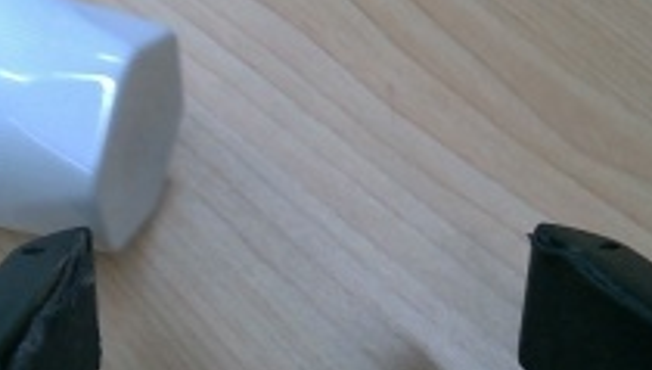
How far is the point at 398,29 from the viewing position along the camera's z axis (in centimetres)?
15.8

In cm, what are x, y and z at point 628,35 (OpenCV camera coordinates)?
(7.1, -3.5, 17.0)

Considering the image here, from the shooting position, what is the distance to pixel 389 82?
151mm

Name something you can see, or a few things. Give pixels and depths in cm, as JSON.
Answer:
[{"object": "cap", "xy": [51, 129], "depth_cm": 9.3}]

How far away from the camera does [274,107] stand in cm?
14.2

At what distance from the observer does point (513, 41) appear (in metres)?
0.163

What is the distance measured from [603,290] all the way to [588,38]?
0.101 meters

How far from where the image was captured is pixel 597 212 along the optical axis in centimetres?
14.4

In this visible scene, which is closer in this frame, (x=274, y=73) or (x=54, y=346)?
(x=54, y=346)

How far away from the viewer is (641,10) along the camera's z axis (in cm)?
17.5

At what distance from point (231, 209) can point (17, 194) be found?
43 mm

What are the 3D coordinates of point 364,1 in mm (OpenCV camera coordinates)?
(8, -42, 161)

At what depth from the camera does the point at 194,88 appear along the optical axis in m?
0.141

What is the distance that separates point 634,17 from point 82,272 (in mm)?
148

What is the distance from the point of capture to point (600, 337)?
82 mm

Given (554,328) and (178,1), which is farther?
(178,1)

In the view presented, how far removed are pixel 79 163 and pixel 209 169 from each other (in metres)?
0.041

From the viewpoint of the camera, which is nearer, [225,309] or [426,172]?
[225,309]
